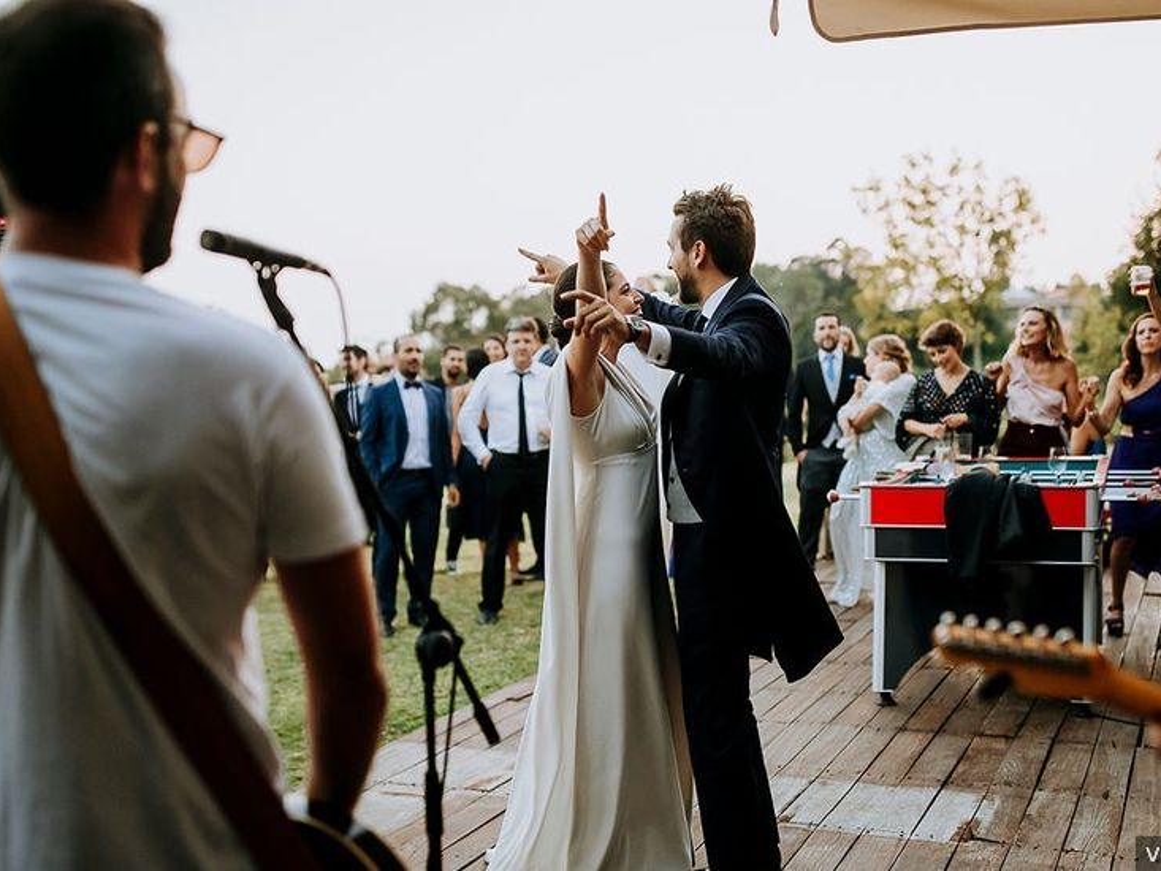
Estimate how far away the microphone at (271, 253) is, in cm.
238.7
